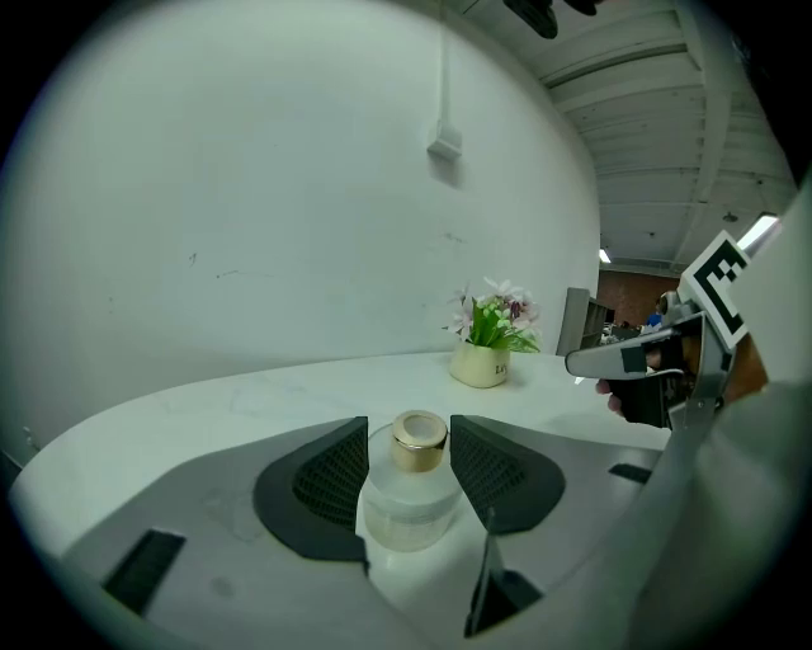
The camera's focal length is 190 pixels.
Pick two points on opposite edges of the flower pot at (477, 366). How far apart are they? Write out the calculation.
True size ≈ 10.6 cm
Edge pixels: (452, 360), (507, 372)
Size in the image = sqrt((507 - 452)^2 + (372 - 360)^2) = 56 px
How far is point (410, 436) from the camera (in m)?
0.087
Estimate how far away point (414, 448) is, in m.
0.081
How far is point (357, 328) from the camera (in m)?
0.403
